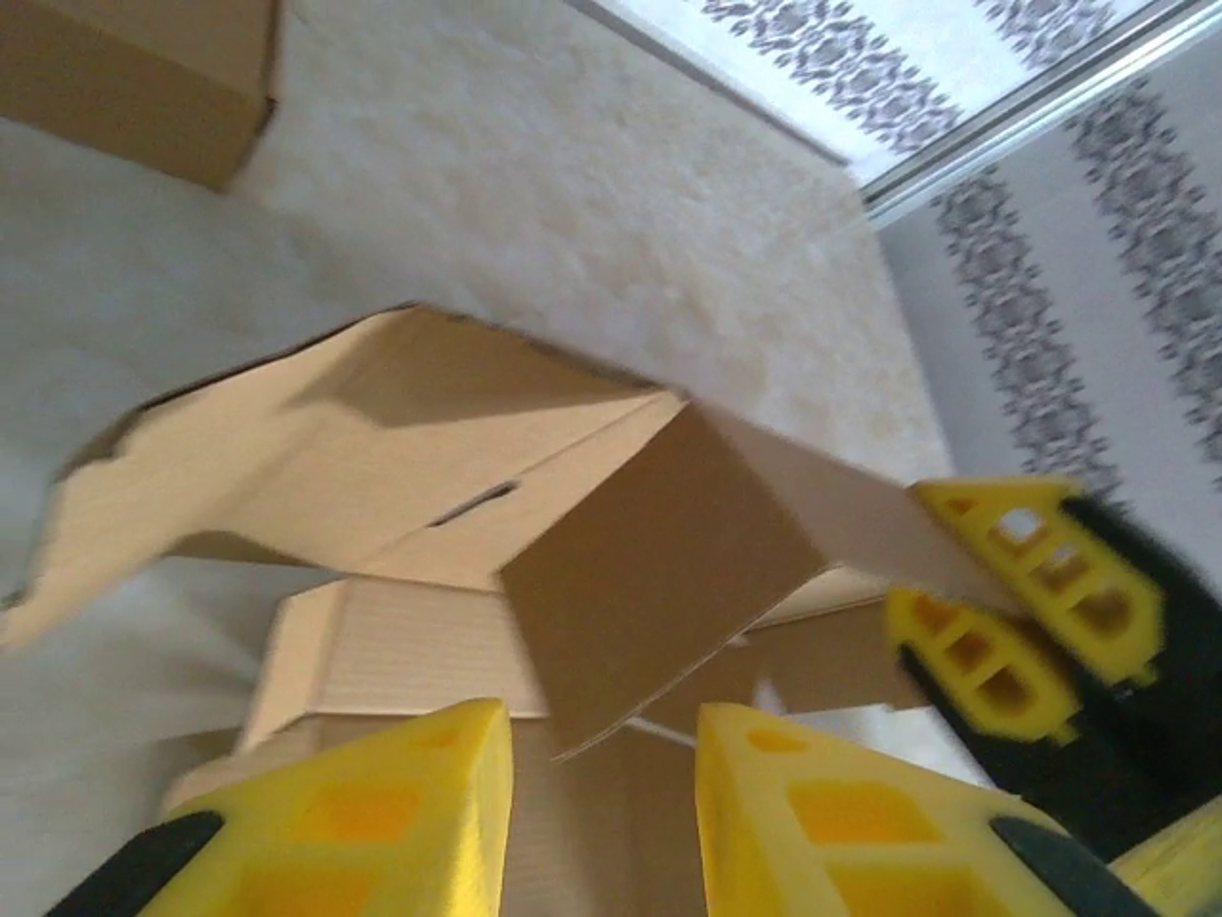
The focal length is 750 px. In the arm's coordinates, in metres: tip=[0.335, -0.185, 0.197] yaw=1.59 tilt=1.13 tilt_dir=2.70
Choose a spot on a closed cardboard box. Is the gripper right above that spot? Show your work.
Closed cardboard box: at (134, 75)
Spot straight below the gripper: (163, 803)
Error right in the picture: about -0.075 m
Error up in the picture: about 0.205 m
Picture right, in the arm's axes = (cos(yaw), sin(yaw)) = (cos(1.59), sin(1.59)) = (-0.019, 1.000)
Picture up, in the arm's axes = (-sin(yaw), cos(yaw)) = (-1.000, -0.019)
Move = error right * picture right + error up * picture up = -0.075 * (-0.019, 1.000) + 0.205 * (-1.000, -0.019) = (-0.204, -0.079) m
Goal = tip + move = (0.335, -0.185) + (-0.204, -0.079) = (0.131, -0.264) m
Length of the move = sqrt((-0.204)^2 + (-0.079)^2) = 0.219 m
Lined up (within 0.02 m)? 0.219 >= 0.02, so no
